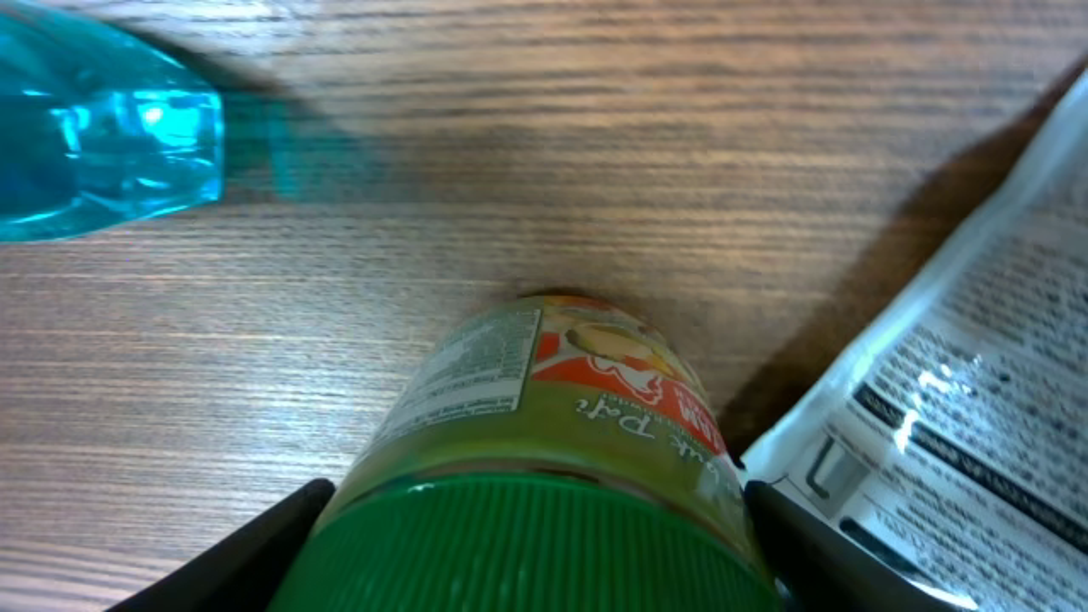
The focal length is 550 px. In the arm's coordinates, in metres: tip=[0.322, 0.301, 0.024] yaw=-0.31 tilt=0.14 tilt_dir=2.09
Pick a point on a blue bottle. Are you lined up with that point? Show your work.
Blue bottle: at (111, 116)
Where the gripper would land: (554, 406)
Gap right in the image ≈ -0.070 m
Gap up in the image ≈ 0.064 m
Image right, in the arm's axes = (cos(yaw), sin(yaw)) = (cos(-0.31), sin(-0.31)) = (0.952, -0.305)
Image up, in the arm's axes = (-sin(yaw), cos(yaw)) = (0.305, 0.952)
Move = gap right × image right + gap up × image up = -0.070 × (0.952, -0.305) + 0.064 × (0.305, 0.952) = (-0.047, 0.082) m
Goal = tip + move = (0.322, 0.301) + (-0.047, 0.082) = (0.275, 0.383) m
Distance to move = √((-0.047)² + 0.082²) = 0.095 m
Lined up (within 0.02 m)? 0.095 ≥ 0.02, so no
